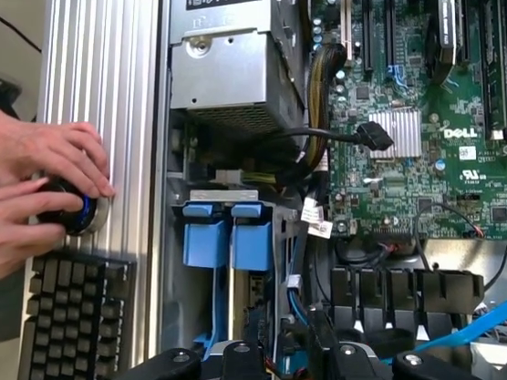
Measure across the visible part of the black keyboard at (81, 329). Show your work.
Actual size ≈ 12.3 cm
Opposite edges: (24, 323), (130, 335)
Size in pixels = sqrt((130 - 24)^2 + (335 - 323)^2) = 107 px
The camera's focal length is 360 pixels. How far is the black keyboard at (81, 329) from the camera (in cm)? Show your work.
Distance from the camera = focal length * actual size / size in pixels = 360 * 12.3 / 107 = 41.4 cm
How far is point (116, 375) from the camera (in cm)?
37.5
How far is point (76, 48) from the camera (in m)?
0.466
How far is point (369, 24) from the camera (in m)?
0.337
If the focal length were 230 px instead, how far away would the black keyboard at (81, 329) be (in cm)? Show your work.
Distance from the camera = focal length * actual size / size in pixels = 230 * 12.3 / 107 = 26.4 cm
